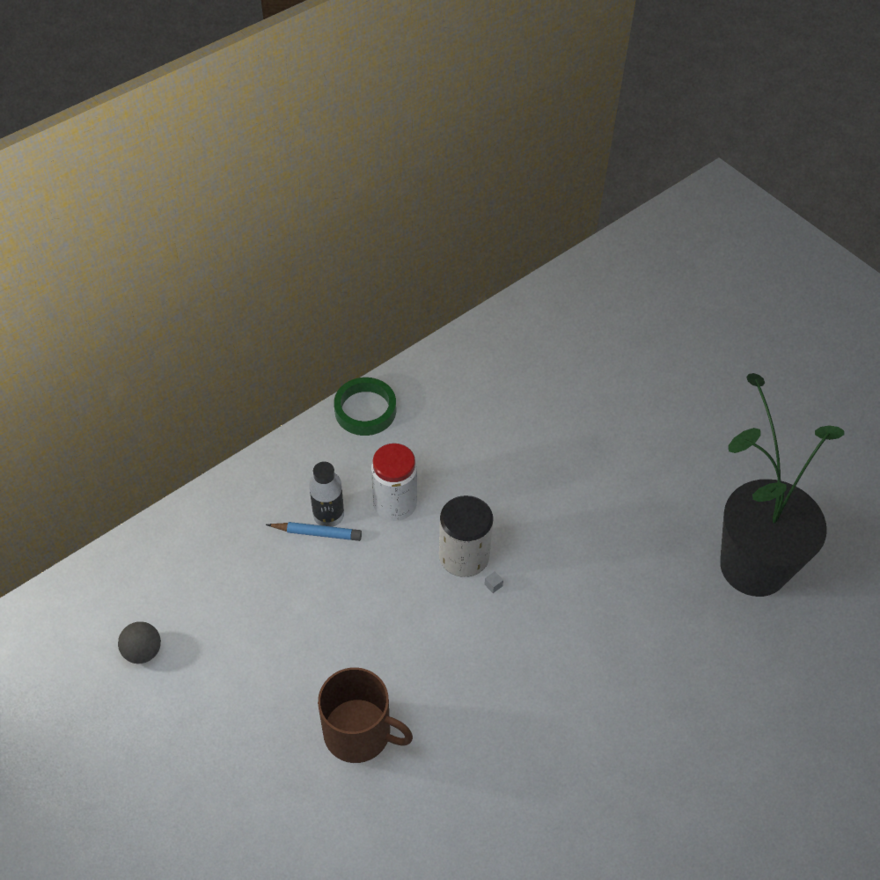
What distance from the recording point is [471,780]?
1.537 m

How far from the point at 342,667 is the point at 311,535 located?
21.4 cm

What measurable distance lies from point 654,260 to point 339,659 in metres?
0.923

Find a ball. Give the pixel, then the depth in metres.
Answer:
(139,642), 1.584 metres

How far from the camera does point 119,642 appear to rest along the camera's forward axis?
1.595 meters

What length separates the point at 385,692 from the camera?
1502mm

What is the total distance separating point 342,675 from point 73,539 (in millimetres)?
859

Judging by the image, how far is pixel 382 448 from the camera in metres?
1.694

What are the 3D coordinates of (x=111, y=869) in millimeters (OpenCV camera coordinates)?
(-407, 531, 1465)

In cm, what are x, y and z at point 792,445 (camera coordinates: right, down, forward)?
(55.2, 0.9, 185.4)

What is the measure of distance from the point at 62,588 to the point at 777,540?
3.292 ft

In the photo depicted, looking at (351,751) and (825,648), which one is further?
(825,648)

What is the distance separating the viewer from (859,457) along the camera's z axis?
6.048 ft

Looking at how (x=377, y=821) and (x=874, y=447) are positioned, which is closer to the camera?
(x=377, y=821)

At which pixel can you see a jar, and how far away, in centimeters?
[394, 481], 167.5 centimeters

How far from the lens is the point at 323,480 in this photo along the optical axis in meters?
1.667

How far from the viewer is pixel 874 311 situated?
2019 millimetres

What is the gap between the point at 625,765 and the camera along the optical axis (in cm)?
155.2

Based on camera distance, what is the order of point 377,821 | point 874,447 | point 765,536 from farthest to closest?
point 874,447 → point 765,536 → point 377,821
